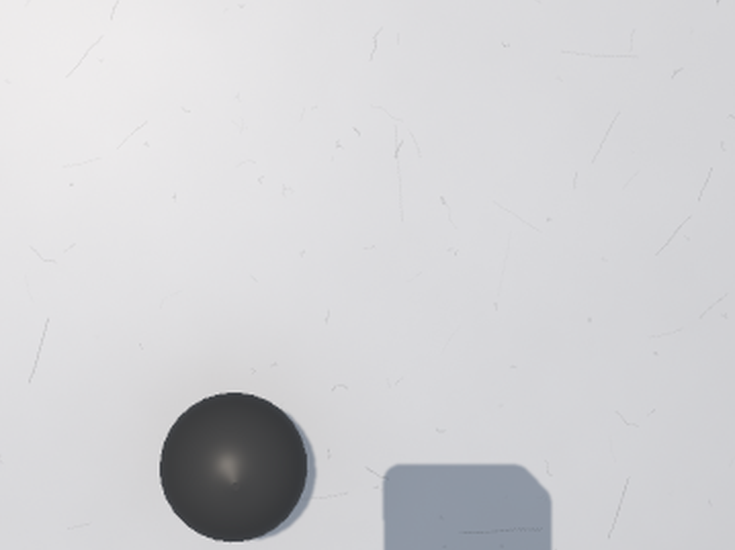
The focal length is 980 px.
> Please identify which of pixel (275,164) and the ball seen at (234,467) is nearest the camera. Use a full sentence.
Looking at pixel (275,164) and the ball seen at (234,467), the camera sits closer to the ball seen at (234,467).
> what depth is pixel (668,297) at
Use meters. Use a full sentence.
From where the picture was taken, pixel (668,297) is about 0.299m away.
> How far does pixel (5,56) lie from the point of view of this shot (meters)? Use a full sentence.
Measured from the camera, pixel (5,56) is 0.264m away.
